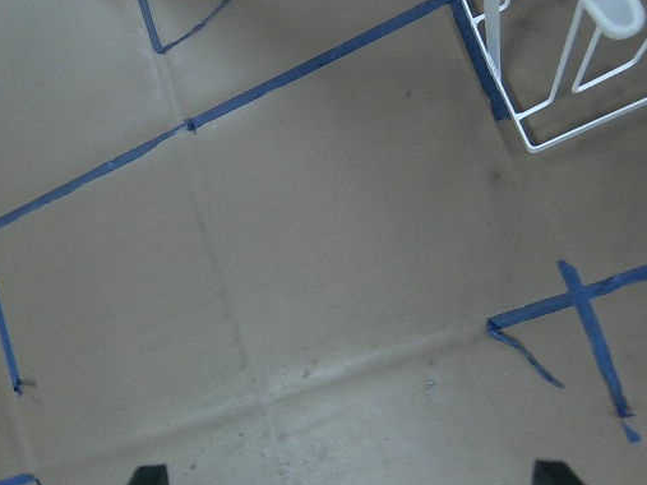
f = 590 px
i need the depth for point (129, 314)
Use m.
0.52 metres.
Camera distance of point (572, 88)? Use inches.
17 inches.
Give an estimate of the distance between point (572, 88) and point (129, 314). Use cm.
39 centimetres.
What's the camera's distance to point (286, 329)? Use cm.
47 centimetres.
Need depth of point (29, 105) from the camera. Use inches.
22 inches.
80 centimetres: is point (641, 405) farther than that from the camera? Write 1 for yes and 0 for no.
0
